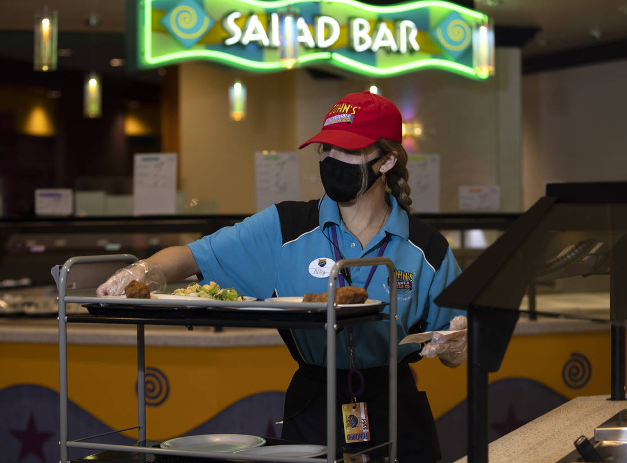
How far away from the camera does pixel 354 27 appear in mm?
5260

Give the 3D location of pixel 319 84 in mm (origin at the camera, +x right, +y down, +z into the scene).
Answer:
(48, -1277, 6528)

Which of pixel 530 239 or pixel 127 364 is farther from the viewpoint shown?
pixel 127 364

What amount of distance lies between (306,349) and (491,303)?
70 cm

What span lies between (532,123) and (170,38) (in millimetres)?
5376

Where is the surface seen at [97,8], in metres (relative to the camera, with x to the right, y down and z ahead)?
(-1.75, -1.81, 6.09)

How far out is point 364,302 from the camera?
51.9 inches

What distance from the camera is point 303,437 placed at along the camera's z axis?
69.0 inches

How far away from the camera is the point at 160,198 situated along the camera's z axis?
4.27 meters

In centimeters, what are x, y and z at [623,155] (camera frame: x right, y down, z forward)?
(329, -81, 798)

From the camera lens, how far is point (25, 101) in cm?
802

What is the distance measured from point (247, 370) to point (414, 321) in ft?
6.04

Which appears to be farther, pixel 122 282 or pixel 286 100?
pixel 286 100

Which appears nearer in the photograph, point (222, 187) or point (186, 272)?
point (186, 272)

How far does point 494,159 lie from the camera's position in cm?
660

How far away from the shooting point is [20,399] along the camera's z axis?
11.9 feet

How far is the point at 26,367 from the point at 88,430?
1.46ft

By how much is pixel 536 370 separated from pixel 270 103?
12.5 ft

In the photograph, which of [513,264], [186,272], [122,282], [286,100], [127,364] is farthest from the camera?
[286,100]

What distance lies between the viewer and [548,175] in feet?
28.9

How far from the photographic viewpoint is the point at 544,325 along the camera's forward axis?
3.83 meters

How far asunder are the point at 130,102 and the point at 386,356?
7.35 meters

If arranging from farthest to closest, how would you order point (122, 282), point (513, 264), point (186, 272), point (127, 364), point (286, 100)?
point (286, 100) > point (127, 364) > point (186, 272) > point (122, 282) > point (513, 264)
